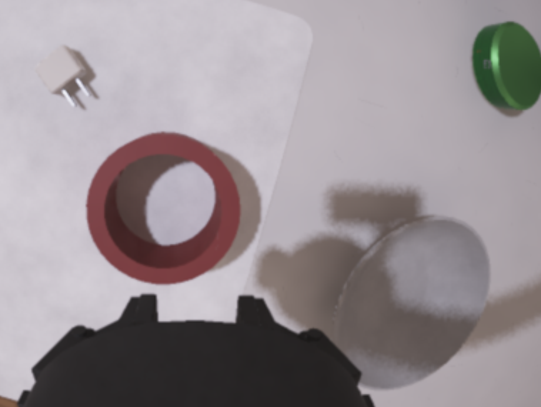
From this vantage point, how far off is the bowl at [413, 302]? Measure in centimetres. approximately 35.1 cm
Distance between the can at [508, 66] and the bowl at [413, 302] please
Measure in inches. approximately 9.6 in
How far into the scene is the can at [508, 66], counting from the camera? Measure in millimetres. approximately 284 mm
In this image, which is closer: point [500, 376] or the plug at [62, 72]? the plug at [62, 72]
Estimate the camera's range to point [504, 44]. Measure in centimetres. approximately 27.8 cm
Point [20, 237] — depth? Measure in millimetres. approximately 251 mm
